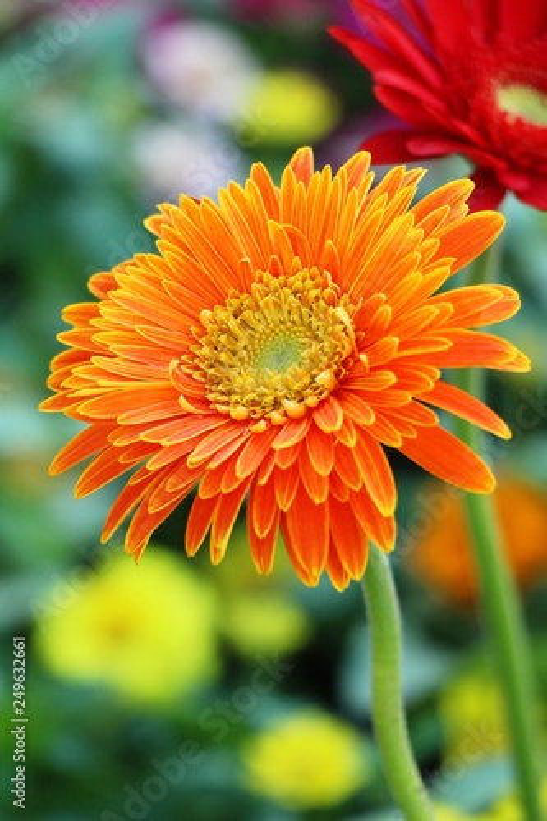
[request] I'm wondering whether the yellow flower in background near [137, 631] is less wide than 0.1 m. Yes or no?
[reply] yes
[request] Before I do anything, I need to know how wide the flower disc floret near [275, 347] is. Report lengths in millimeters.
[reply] roughly 33 mm
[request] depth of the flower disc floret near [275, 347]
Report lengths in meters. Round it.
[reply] roughly 0.42 m
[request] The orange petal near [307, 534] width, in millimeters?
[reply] roughly 8 mm
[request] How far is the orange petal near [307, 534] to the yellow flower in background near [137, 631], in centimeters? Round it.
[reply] roughly 35 cm
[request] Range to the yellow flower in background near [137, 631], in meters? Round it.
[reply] roughly 0.71 m
